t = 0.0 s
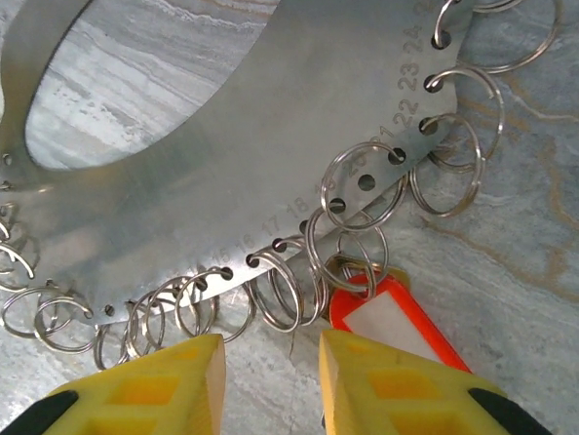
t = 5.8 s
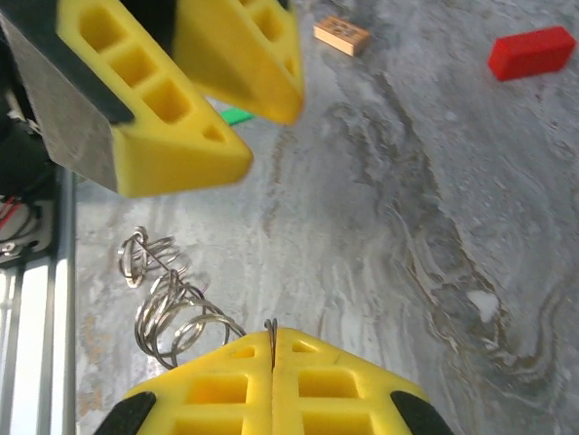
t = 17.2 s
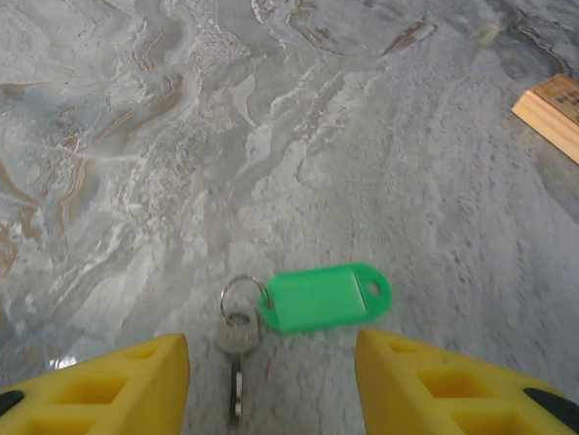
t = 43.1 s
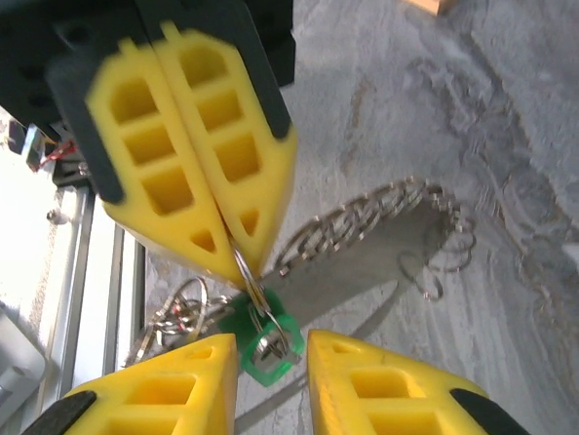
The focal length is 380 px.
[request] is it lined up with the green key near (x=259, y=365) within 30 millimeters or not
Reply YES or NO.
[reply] YES.
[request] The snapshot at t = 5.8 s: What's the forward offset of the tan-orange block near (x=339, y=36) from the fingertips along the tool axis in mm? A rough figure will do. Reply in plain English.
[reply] Around 391 millimeters forward.
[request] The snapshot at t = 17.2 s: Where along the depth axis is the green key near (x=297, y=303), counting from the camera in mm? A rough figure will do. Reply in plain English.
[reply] Around 134 millimeters.
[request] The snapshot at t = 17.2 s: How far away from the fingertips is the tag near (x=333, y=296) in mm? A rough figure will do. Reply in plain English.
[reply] Distance is 49 millimeters.
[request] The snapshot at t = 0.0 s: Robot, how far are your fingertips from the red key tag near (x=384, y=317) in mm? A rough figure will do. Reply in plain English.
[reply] 31 millimeters, roughly.
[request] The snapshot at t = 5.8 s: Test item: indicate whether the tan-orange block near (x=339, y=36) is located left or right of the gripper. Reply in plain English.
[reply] Pretty sure it's right.
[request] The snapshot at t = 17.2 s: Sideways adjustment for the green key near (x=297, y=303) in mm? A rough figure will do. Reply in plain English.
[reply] Roughly 9 millimeters to the right for the green key near (x=297, y=303).
